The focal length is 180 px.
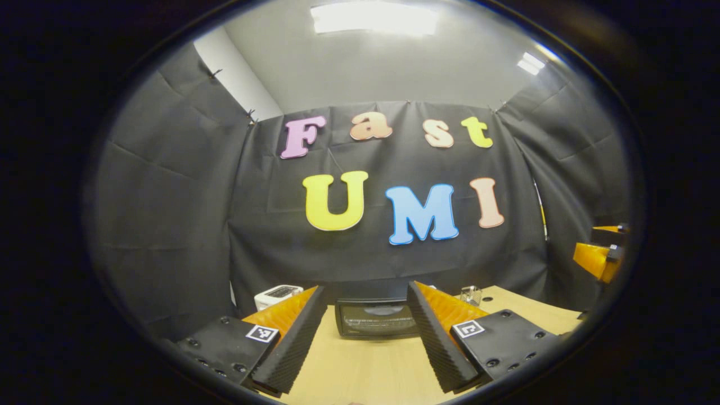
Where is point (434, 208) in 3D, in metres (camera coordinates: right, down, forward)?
(0.390, 0.013, 0.885)

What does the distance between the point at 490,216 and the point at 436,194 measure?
1.193 feet

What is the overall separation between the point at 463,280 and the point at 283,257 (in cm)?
97.6

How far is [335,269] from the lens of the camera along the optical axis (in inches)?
33.33

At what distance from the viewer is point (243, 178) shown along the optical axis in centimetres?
101.0

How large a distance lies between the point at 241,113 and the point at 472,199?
186.0 cm

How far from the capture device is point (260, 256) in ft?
2.88

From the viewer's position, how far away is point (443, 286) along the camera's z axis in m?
0.77

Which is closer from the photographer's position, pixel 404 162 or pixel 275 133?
pixel 404 162

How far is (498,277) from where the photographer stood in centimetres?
73.2

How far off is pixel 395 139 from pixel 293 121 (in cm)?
78.0

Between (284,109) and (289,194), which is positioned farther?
(284,109)

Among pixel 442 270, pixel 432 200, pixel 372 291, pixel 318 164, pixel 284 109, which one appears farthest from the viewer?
pixel 284 109

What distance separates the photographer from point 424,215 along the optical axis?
880 millimetres

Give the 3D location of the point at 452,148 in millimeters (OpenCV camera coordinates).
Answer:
(583, -415, 975)

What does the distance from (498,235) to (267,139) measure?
5.540 ft

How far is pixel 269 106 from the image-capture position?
7.222ft

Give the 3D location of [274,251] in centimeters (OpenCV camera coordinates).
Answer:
(-47.0, 28.0, 88.0)

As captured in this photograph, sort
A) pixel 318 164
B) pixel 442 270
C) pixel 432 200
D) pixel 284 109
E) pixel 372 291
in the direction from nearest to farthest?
pixel 372 291
pixel 442 270
pixel 432 200
pixel 318 164
pixel 284 109

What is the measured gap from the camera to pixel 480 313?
0.07 meters

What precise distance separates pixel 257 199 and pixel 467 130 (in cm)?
148.3

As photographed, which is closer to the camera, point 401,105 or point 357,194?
point 357,194

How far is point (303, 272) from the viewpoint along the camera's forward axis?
2.793 ft
